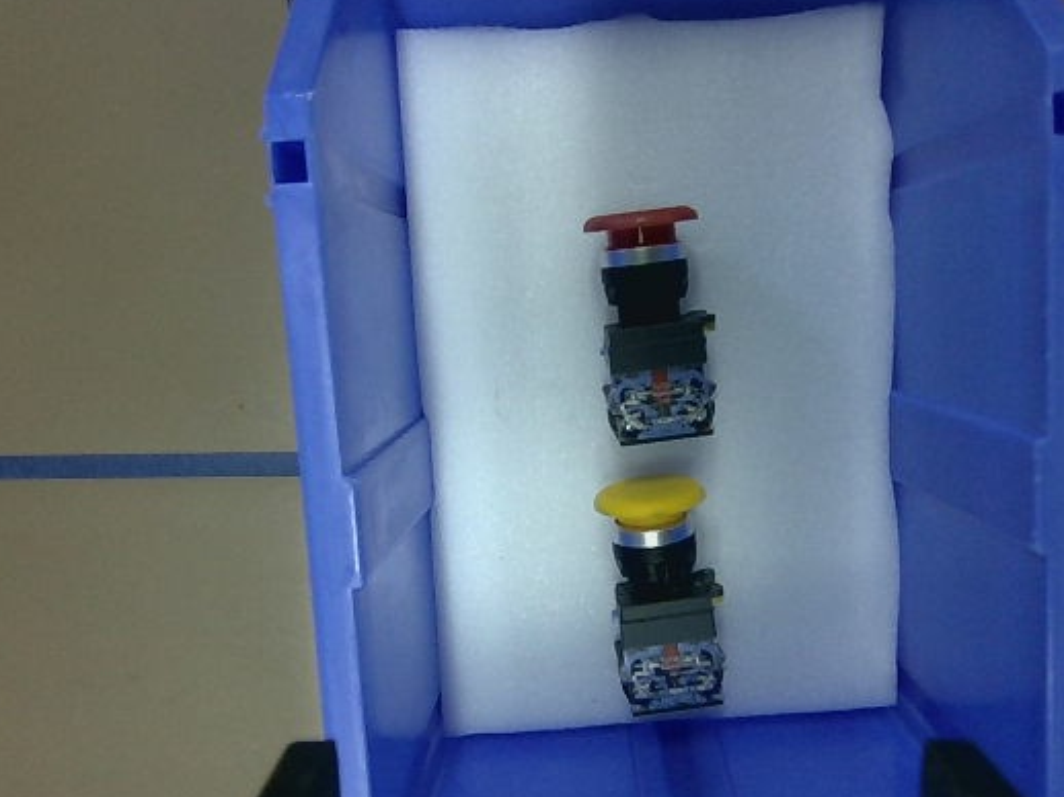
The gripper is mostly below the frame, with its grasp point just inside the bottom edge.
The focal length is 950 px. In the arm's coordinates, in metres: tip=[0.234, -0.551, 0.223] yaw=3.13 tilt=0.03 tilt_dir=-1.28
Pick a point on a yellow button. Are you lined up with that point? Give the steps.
Yellow button: pixel (643, 504)
Where the gripper would land: (608, 535)
Error right in the image ~ 0.012 m
Error up in the image ~ 0.014 m
Image right, in the arm's axes = (cos(yaw), sin(yaw)) = (cos(3.13), sin(3.13)) = (-1.000, 0.012)
Image up, in the arm's axes = (-sin(yaw), cos(yaw)) = (-0.012, -1.000)
Move = error right * image right + error up * image up = 0.012 * (-1.000, 0.012) + 0.014 * (-0.012, -1.000) = (-0.012, -0.014) m
Target = tip + move = (0.234, -0.551) + (-0.012, -0.014) = (0.222, -0.565) m
Distance to move = sqrt((-0.012)**2 + (-0.014)**2) = 0.018 m
Lined up (within 0.02 m)? 0.018 < 0.02, so yes
